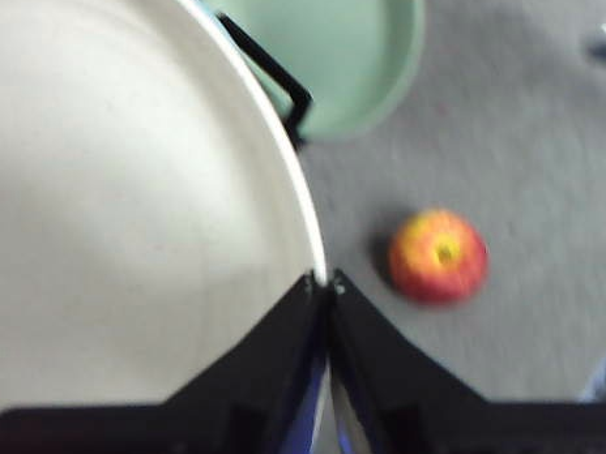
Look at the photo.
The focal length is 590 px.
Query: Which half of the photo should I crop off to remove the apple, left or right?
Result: Right.
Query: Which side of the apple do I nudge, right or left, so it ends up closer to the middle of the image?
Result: Right.
